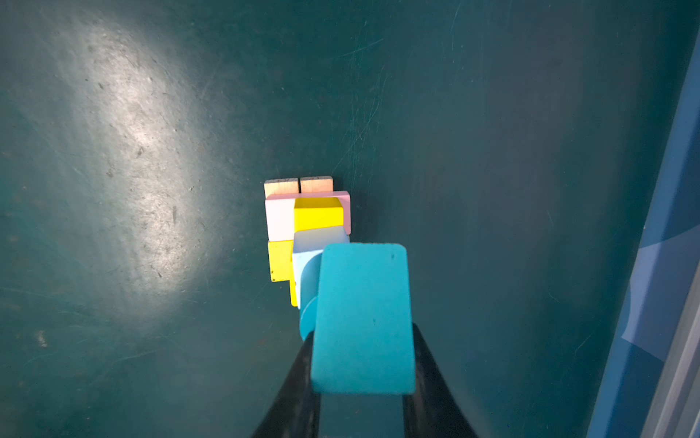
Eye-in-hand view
### lateral/vertical alignment correction for the teal house-shaped block seen at (361, 318)
In cm, please.
0.3 centimeters right, 2.9 centimeters up

